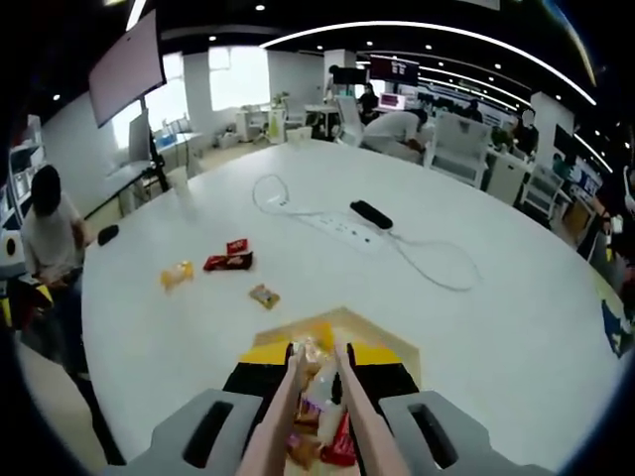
how far away is point <214, 293> from the camera in this shot
I need it in m. Answer in a sentence.

In this image, the depth of point <214, 293> is roughly 0.3 meters.

how far away is point <456, 289> from the camera in this shot
I need it in m. Answer in a sentence.

In this image, the depth of point <456, 289> is roughly 0.3 meters.

how far away is point <497, 303> from the camera in this shot
I need it in m. Answer in a sentence.

In this image, the depth of point <497, 303> is roughly 0.3 meters.

how far away is point <227, 101> from the camera in this shot
I need it in m. Answer in a sentence.

In this image, the depth of point <227, 101> is roughly 3.7 meters.

how far away is point <253, 145> from the camera in this shot
I need it in m. Answer in a sentence.

In this image, the depth of point <253, 145> is roughly 4.0 meters.

how far away is point <393, 143> from the camera in this shot
I need it in m. Answer in a sentence.

In this image, the depth of point <393, 143> is roughly 1.6 meters.

